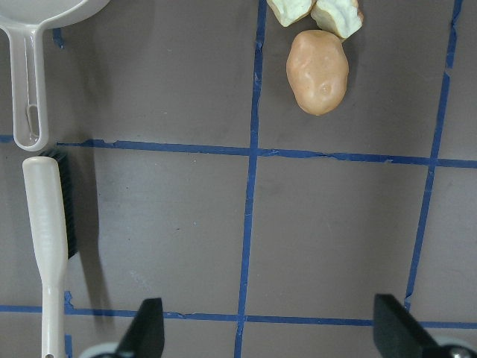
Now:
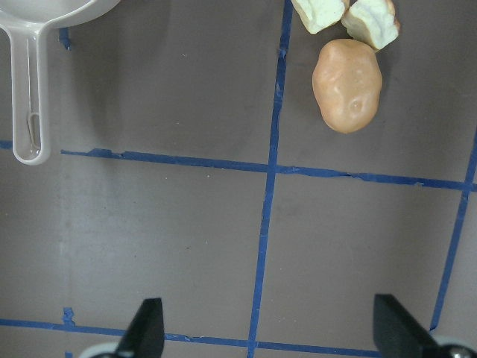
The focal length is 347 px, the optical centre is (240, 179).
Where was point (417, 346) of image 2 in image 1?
on the gripper
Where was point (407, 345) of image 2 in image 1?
on the gripper
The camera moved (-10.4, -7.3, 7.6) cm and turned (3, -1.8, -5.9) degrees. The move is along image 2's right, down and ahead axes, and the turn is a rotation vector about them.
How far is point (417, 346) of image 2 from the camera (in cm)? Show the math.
Same point in image 1: it moves with the camera, so can't triangulate
Depth by eye ≈ 11.0 cm
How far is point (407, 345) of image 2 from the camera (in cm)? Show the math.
Same point in image 1: it moves with the camera, so can't triangulate
Depth by eye ≈ 11.5 cm
